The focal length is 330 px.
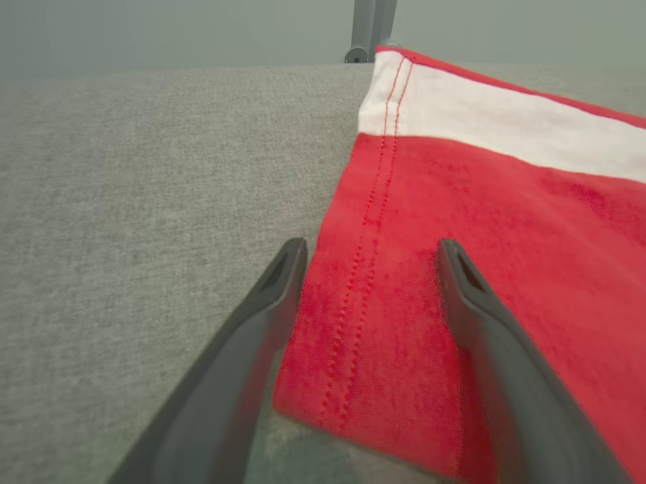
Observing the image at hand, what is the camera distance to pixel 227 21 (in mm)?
420

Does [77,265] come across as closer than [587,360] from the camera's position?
No

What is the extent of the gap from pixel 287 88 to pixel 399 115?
0.080m

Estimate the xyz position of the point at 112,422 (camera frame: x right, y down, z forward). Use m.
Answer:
(-0.053, 0.045, 0.088)

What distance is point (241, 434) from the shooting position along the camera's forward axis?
0.066m

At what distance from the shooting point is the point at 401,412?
3.31 inches

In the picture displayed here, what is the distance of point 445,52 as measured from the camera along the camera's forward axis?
51.4 cm

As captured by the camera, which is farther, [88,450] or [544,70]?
[544,70]

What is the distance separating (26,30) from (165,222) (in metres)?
0.458

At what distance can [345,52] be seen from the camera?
478mm

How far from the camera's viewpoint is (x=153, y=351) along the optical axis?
0.098 meters

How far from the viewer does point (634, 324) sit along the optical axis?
0.296 ft

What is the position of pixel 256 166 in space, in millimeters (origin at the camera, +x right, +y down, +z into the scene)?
(-28, -32, 143)

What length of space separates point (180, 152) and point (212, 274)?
0.066 meters

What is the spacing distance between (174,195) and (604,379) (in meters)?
0.154

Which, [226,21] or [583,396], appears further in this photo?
[226,21]

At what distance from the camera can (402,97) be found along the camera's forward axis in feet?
0.445
